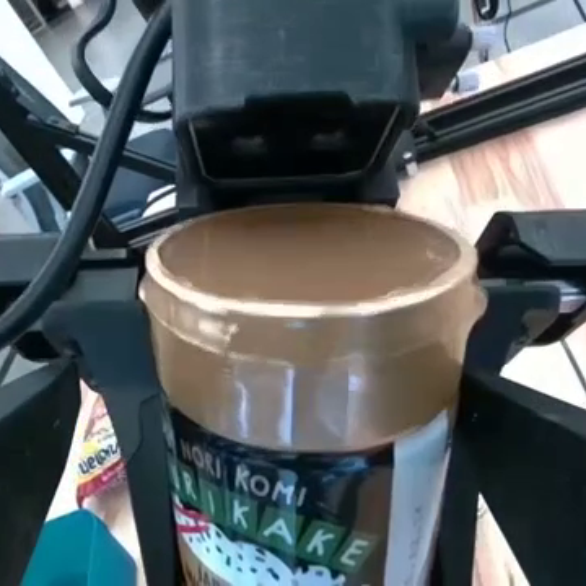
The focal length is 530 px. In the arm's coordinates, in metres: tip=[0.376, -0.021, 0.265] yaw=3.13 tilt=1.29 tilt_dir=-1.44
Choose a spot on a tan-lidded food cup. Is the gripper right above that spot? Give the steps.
Tan-lidded food cup: at (313, 300)
Spot straight below the gripper: (269, 383)
Gap right in the image ≈ 0.018 m
Gap up in the image ≈ -0.015 m (measured parallel to the ground, though from here the point appears above the landing spot)
Image right, in the arm's axes = (cos(yaw), sin(yaw)) = (cos(3.13), sin(3.13)) = (-1.000, 0.012)
Image up, in the arm's axes = (-sin(yaw), cos(yaw)) = (-0.012, -1.000)
Move = gap right × image right + gap up × image up = 0.018 × (-1.000, 0.012) + (-0.015) × (-0.012, -1.000) = (-0.018, 0.015) m
Target = tip + move = (0.376, -0.021) + (-0.018, 0.015) = (0.358, -0.006) m
Distance to move = √((-0.018)² + 0.015²) = 0.023 m
Lined up (within 0.02 m)? 0.023 ≥ 0.02, so no
